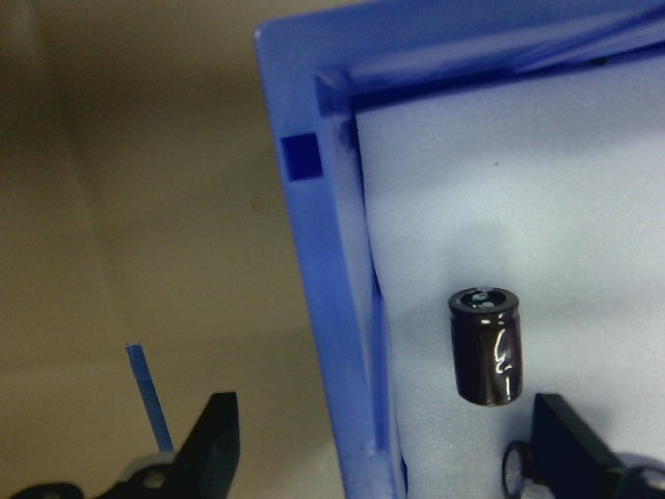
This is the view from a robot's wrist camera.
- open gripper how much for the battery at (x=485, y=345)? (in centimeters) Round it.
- 3 centimeters.
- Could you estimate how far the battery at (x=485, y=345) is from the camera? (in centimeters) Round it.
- 20 centimeters.
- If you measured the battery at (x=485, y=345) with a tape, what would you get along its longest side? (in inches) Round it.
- 2 inches.
